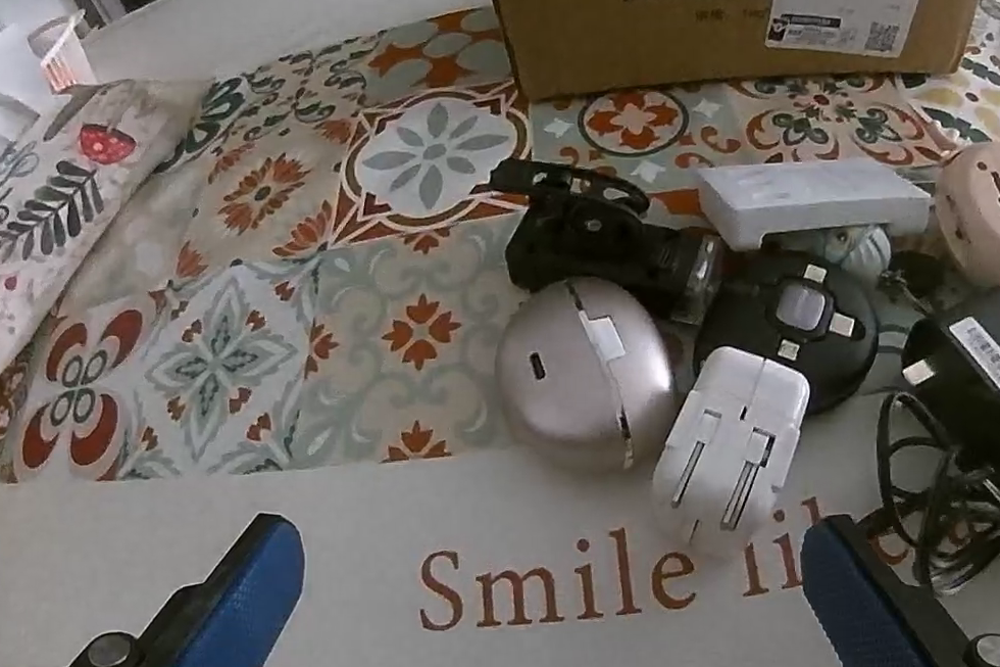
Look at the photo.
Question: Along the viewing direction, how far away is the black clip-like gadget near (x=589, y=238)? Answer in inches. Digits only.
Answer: 8.0

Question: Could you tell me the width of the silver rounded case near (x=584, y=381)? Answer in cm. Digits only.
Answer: 5.1

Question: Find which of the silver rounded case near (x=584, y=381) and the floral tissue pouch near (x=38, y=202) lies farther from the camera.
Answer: floral tissue pouch

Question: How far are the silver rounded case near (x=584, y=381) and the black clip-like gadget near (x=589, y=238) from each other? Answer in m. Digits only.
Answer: 0.053

